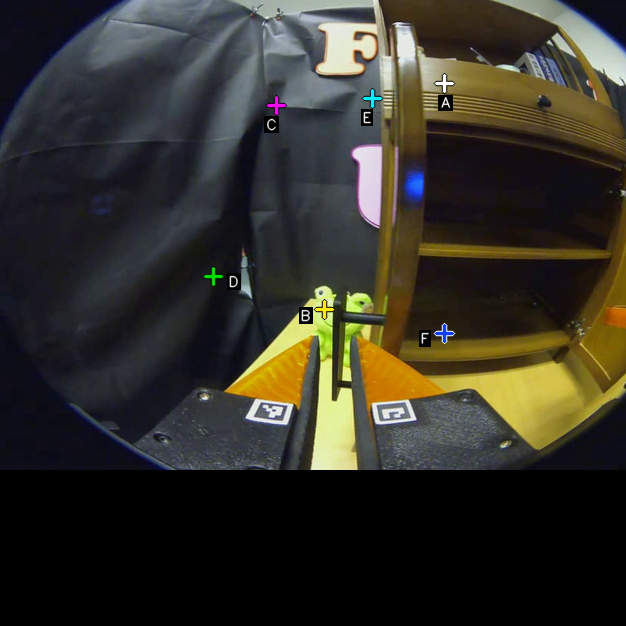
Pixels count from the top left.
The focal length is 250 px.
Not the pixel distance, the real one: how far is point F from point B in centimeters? approx. 31.2 centimetres
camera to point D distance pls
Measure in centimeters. approx. 57.7 centimetres
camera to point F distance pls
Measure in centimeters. approx. 49.3 centimetres
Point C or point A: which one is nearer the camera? point A
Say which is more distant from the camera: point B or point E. point E
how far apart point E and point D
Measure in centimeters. approx. 76.1 centimetres
